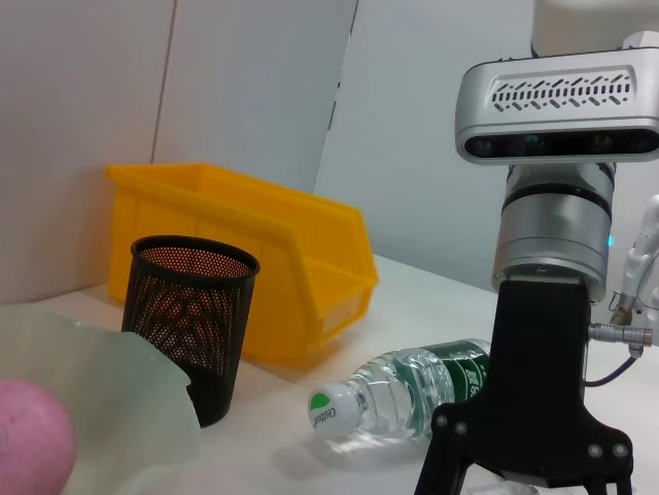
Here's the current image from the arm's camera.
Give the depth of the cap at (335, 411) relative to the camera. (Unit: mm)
387 mm
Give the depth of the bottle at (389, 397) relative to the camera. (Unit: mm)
409 mm
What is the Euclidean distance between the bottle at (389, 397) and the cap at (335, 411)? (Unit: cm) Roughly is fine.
4 cm
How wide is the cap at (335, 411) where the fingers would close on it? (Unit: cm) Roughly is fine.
3 cm
